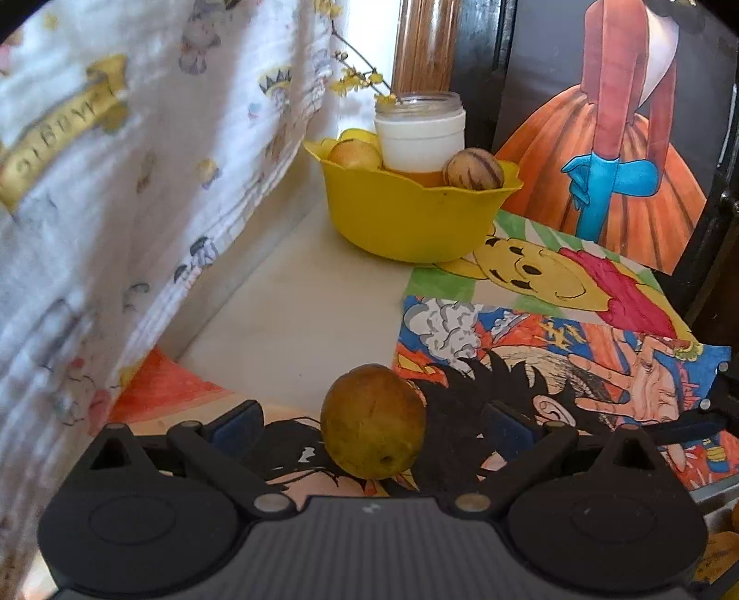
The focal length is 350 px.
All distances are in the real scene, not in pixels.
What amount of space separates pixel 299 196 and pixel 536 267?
27.7 cm

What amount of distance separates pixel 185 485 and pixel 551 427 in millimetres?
101

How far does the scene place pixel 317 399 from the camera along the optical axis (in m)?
0.202

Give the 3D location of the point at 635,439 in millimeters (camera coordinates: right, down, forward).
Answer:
(73, 33, 70)

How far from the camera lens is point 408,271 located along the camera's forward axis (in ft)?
1.022

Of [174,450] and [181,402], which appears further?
[181,402]

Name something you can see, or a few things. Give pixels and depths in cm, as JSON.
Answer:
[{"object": "yellow-green fruit", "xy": [373, 420], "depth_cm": 14.2}]

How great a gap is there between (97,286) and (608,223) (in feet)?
2.765

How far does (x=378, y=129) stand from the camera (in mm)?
264

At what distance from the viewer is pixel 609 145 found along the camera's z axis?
50.7 centimetres

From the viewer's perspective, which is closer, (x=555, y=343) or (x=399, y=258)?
(x=555, y=343)

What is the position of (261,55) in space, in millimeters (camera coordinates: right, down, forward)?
(-71, -169, 160)

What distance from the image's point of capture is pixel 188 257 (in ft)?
0.562

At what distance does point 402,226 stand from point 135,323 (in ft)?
0.699

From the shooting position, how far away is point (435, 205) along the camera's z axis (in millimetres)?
252

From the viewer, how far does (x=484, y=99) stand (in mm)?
523

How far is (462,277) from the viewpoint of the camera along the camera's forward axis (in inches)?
12.71

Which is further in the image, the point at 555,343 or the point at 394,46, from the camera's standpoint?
the point at 394,46
